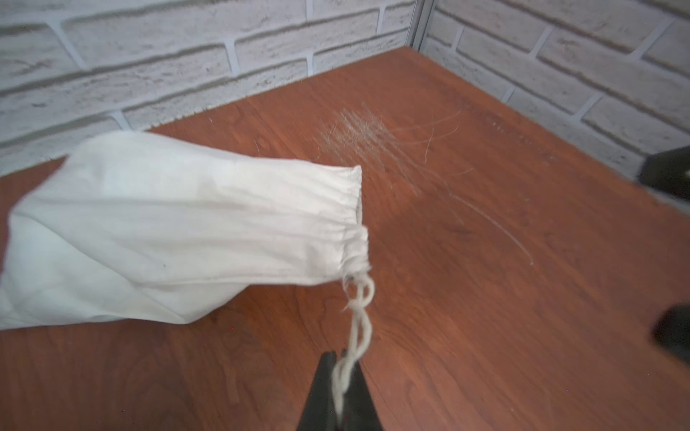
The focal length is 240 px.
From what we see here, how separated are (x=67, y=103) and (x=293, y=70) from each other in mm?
296

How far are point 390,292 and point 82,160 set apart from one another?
0.286m

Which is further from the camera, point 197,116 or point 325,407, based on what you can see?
point 197,116

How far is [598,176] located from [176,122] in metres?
0.595

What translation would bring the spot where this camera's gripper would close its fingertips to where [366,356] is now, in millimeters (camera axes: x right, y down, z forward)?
(22, 55, 107)

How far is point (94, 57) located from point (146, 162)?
18.0cm

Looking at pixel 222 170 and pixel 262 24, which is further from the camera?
pixel 262 24

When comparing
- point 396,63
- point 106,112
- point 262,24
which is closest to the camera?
point 106,112

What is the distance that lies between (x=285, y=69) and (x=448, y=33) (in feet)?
1.238

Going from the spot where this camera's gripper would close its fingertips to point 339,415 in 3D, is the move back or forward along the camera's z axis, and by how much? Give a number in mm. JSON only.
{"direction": "back", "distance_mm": 29}

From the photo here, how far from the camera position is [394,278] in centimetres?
24.0

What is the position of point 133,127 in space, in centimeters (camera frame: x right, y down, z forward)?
(-28.1, -12.2, 32.9)

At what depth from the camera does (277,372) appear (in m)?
0.192

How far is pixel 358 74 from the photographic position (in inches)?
16.93

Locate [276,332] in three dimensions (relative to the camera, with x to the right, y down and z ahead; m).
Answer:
(-0.054, 0.088, 0.207)

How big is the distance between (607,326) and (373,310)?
0.227 metres

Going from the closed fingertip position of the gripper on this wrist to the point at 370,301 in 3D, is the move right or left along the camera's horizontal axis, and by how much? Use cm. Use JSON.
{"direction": "right", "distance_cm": 2.9}

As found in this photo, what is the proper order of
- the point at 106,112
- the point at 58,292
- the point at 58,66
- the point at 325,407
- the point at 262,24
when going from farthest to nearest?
the point at 262,24, the point at 106,112, the point at 58,66, the point at 58,292, the point at 325,407

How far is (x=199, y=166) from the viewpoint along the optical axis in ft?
0.672

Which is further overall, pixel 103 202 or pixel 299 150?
pixel 299 150

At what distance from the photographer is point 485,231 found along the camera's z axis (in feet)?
0.904

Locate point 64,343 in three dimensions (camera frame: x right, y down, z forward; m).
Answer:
(-0.220, 0.091, 0.193)

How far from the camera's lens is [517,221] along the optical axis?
287 millimetres

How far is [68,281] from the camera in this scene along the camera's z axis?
17.2 cm

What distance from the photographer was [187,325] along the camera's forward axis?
0.674ft

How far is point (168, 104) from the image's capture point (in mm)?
337

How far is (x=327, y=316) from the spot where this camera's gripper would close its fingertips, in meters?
0.125
